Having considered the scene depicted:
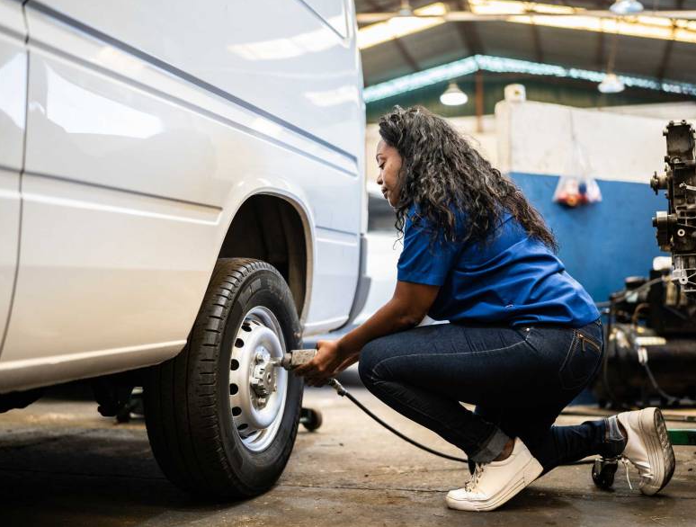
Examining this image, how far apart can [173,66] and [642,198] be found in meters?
4.82

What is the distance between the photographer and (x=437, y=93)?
2071cm

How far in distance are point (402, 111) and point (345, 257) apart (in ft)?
2.80

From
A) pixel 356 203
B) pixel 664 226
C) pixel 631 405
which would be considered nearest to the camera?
pixel 664 226

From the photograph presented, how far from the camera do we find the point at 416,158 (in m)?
2.29

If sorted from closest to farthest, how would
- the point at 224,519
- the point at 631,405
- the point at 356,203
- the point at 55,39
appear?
the point at 55,39 → the point at 224,519 → the point at 356,203 → the point at 631,405

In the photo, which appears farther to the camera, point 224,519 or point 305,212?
point 305,212

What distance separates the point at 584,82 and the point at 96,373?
1918cm

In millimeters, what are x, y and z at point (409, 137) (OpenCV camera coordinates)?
(185, -379, 2341)

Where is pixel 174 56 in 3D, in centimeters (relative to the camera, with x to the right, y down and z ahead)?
(-43, -51, 191)

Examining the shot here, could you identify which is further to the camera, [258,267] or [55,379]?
[258,267]

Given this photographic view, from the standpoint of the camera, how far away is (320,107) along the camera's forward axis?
278 centimetres

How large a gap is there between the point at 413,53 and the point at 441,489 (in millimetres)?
16500

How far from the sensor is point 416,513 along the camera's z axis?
2.22 meters

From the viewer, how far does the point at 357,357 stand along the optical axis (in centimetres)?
237

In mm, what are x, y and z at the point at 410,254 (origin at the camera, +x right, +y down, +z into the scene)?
(175, -26, 2186)

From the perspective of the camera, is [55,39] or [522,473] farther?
[522,473]

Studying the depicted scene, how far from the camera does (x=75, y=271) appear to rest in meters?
1.60

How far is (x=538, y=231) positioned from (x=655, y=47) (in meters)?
14.1

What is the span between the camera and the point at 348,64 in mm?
3097

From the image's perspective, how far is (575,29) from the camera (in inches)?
583

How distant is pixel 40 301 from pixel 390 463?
180cm

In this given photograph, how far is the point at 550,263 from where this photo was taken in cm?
227
